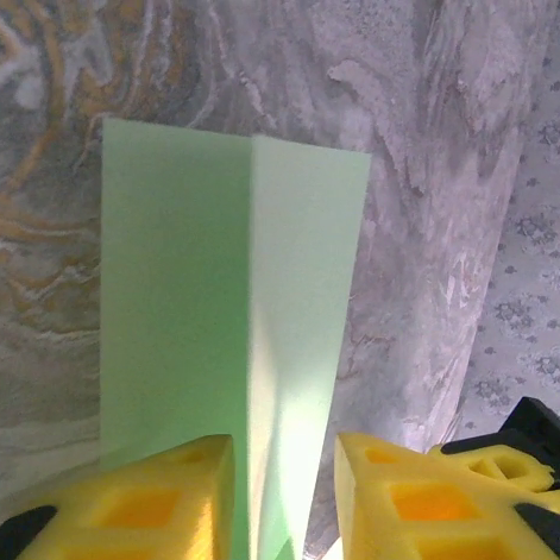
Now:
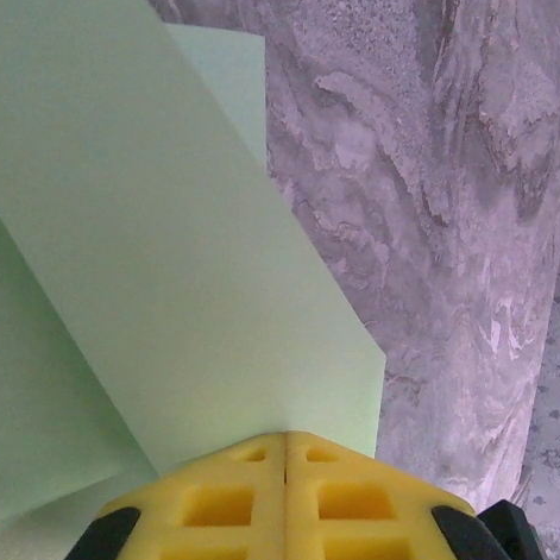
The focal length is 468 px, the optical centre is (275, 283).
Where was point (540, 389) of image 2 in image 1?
[478, 329]
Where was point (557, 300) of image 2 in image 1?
[499, 247]
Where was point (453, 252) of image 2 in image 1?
[425, 219]
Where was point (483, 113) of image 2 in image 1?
[460, 82]
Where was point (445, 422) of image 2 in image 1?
[406, 371]
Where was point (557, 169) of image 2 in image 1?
[513, 126]
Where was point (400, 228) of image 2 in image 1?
[385, 204]
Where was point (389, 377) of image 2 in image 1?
[367, 340]
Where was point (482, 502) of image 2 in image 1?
[427, 431]
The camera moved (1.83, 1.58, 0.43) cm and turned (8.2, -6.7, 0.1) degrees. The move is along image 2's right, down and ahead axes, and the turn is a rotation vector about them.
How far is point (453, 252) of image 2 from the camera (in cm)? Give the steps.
Same point in image 1: (425, 219)
Lens distortion: small
Corrected for the turn = (425, 219) rotated by (-8.2, 6.7, -0.1) degrees = (486, 285)
Parallax in x = 486 - 453 = 33 px
Pixels from centre = 486 - 275 = 211 px
Depth = (focal length * move right - pixels from centre * move ahead) / parallax = (468 * 1.83 - 211 * 0.43) / 33 = (856.44 - 90.73) / 33 = 765.71 / 33 = 23.2 cm
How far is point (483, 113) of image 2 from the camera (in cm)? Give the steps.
Same point in image 1: (460, 82)
Lens distortion: small
Corrected for the turn = (460, 82) rotated by (-8.2, 6.7, -0.1) degrees = (515, 148)
Parallax in y = 148 - 113 = 35 px
Pixels from centre = 148 - 283 = -135 px
Depth = (focal length * move down - pixels from centre * move ahead) / parallax = (468 * 1.58 - (-135) * 0.43) / 35 = (739.44 - (-58.05)) / 35 = 797.49 / 35 = 22.8 cm
